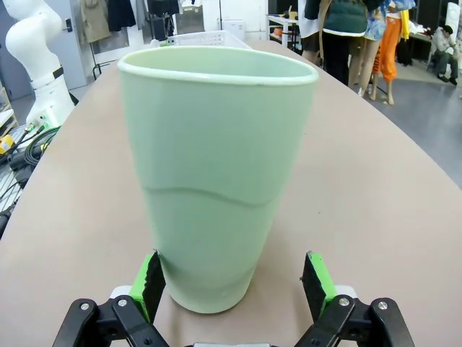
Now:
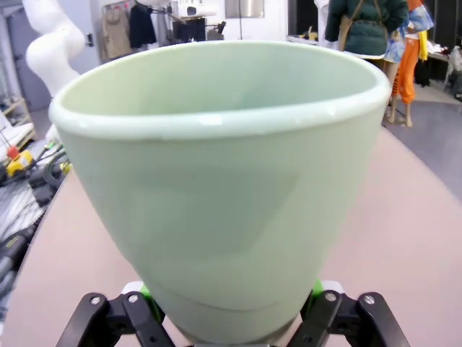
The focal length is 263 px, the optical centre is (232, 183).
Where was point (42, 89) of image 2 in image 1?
[21, 74]
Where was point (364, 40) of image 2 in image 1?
[344, 17]
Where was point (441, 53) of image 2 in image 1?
[424, 33]
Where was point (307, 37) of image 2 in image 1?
[287, 16]
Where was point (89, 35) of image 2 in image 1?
[68, 20]
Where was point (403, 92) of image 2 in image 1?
[385, 70]
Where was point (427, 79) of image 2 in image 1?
[410, 58]
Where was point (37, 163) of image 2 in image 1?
[18, 147]
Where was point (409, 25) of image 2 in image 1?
[391, 4]
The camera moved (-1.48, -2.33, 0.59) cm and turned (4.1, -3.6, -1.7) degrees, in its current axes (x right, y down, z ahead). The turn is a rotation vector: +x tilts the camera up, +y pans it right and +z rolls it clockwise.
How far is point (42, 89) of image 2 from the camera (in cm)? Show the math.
Match in image 1: (21, 74)
Lens distortion: too large to triangulate
Depth ≈ 331.7 cm
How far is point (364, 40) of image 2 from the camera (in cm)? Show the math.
Match in image 1: (344, 17)
Lens distortion: too large to triangulate
Depth ≈ 138.1 cm
